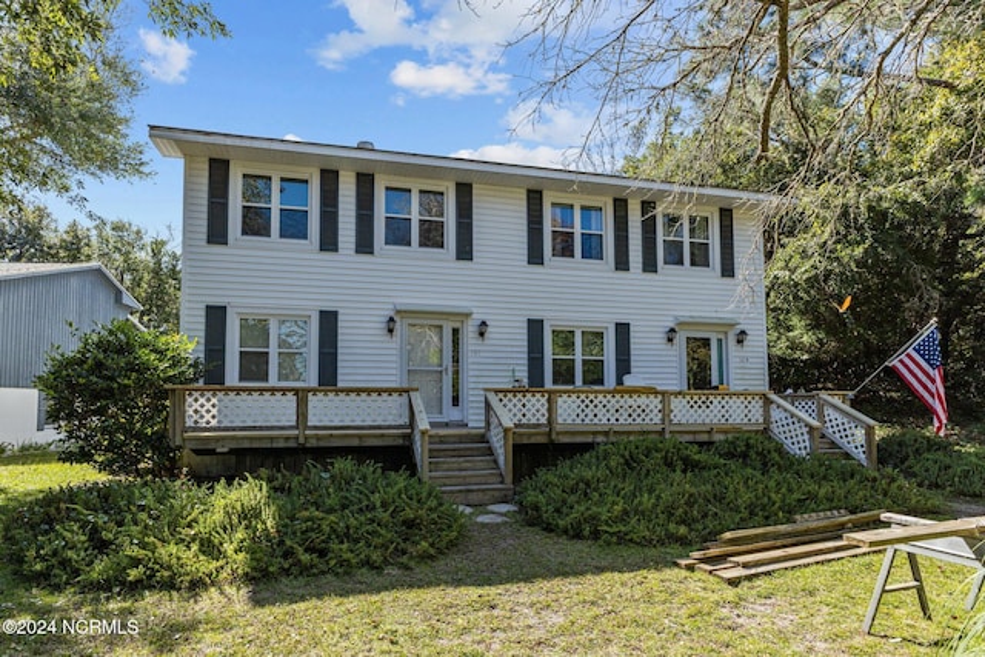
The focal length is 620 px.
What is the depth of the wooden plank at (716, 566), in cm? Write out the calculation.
Opposite edges: (694, 568), (735, 565)
Physical size ≈ 37.2 cm
Apparent size = √((735 - 694)² + (568 - 565)²) = 41 px
Distance from the camera = focal length · physical size / apparent size = 620 · 37.2 / 41 = 562.5 cm
